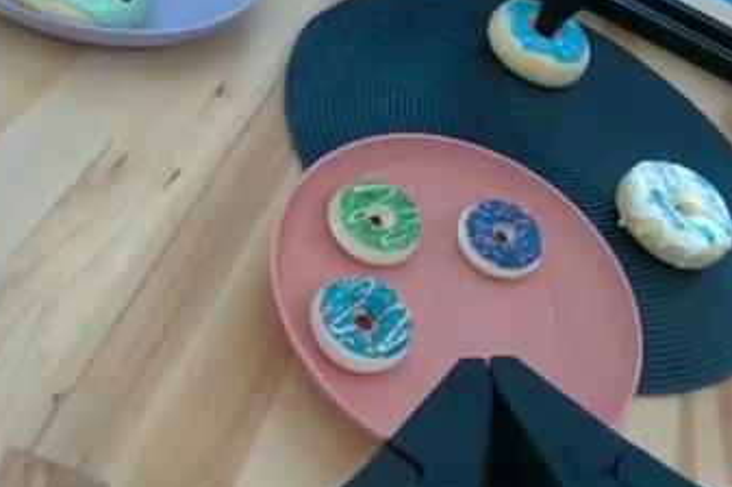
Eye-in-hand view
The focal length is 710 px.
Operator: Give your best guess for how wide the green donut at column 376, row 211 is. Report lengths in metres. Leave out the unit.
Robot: 0.044
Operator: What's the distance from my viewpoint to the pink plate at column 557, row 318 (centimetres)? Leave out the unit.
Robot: 39.0
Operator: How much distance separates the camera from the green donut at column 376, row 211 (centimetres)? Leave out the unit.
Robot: 36.9
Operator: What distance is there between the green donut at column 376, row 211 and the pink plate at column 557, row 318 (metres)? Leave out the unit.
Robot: 0.115
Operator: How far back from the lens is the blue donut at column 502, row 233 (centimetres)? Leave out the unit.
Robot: 39.6
